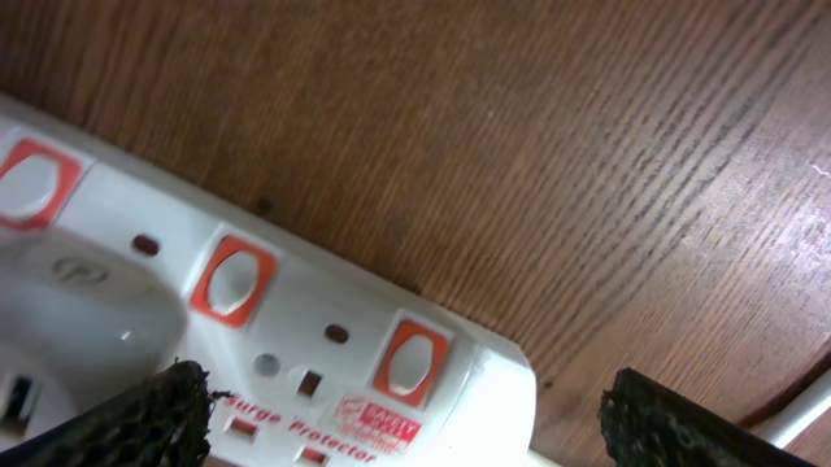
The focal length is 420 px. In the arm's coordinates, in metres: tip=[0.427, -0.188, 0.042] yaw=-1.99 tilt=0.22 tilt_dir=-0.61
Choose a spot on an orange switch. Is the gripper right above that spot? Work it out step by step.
Orange switch: pixel (417, 350)
Spot straight below the gripper: (407, 334)
Error right in the picture ≈ 0.003 m
Error up in the picture ≈ -0.005 m
Picture right, in the arm's axes = (cos(yaw), sin(yaw)) = (cos(-1.99), sin(-1.99)) = (-0.407, -0.913)
Picture up, in the arm's axes = (-sin(yaw), cos(yaw)) = (0.913, -0.407)
Move = error right × picture right + error up × picture up = 0.003 × (-0.407, -0.913) + (-0.005) × (0.913, -0.407) = (-0.006, -0.001) m
Goal = tip + move = (0.427, -0.188) + (-0.006, -0.001) = (0.421, -0.189) m
Length of the move = √((-0.006)² + (-0.001)²) = 0.006 m
Lined up (within 0.02 m)? 0.006 < 0.02, so yes
